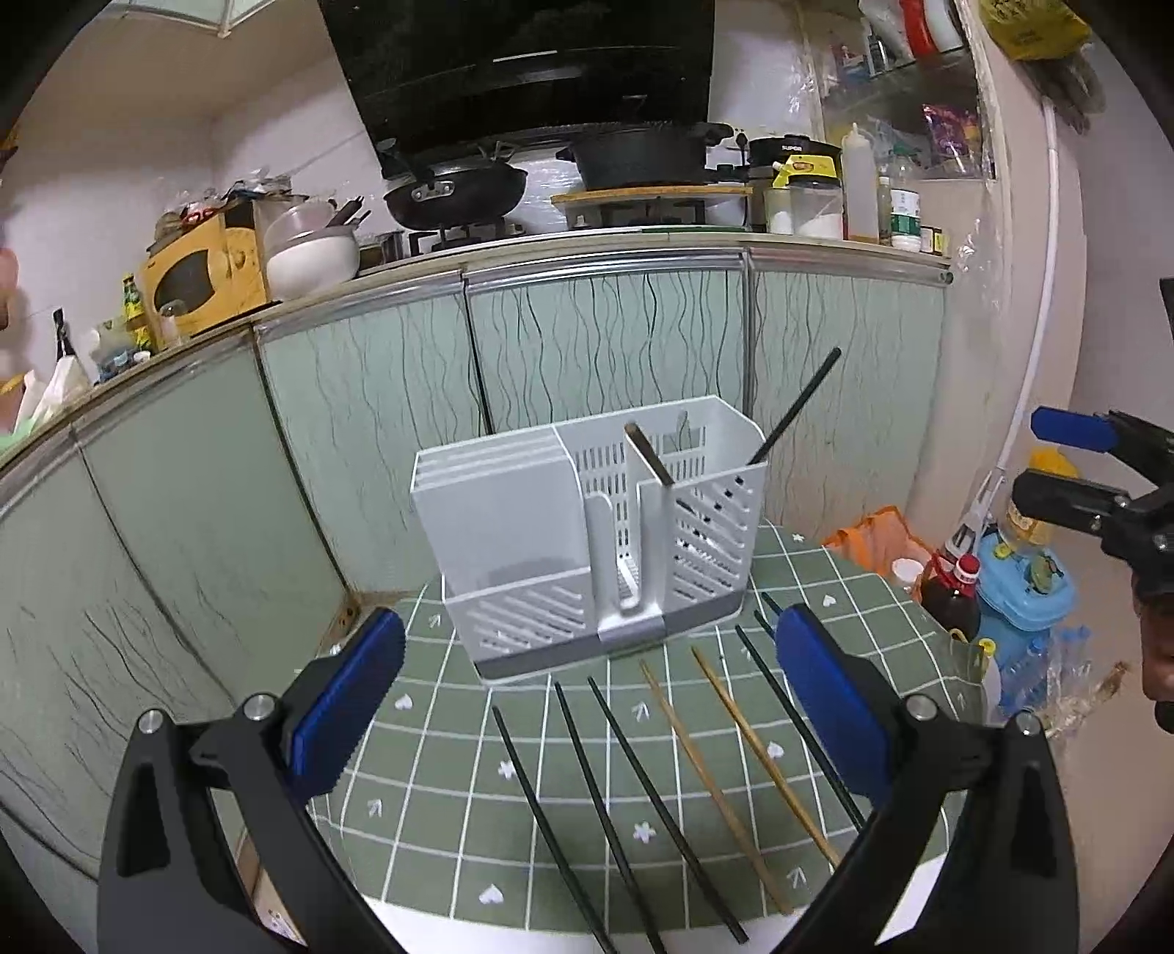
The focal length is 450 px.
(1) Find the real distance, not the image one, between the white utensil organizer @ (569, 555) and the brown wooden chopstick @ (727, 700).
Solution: 6.6 in
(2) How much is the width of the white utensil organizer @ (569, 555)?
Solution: 9.3 in
